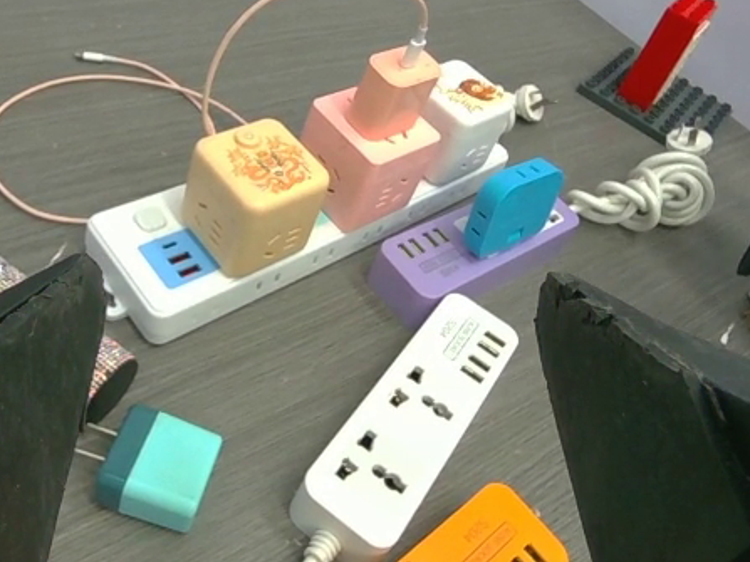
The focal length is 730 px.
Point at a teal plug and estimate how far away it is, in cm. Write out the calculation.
Pixel: (160, 470)
Edges: (127, 514), (163, 414)
Size in the image = sqrt((163 - 127)**2 + (514 - 414)**2) = 106 px
Actual size ~ 4.3 cm
Distance = focal length * actual size / size in the image = 730 * 4.3 / 106 = 29.6 cm
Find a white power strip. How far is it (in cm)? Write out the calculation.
Pixel: (416, 425)
Edges: (361, 400), (449, 459)
Size in the image = sqrt((449 - 361)**2 + (459 - 400)**2) = 106 px
Actual size ~ 5.0 cm
Distance = focal length * actual size / size in the image = 730 * 5.0 / 106 = 34.4 cm
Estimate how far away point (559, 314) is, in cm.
13.4
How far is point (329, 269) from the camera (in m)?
0.452
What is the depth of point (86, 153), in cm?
47.0
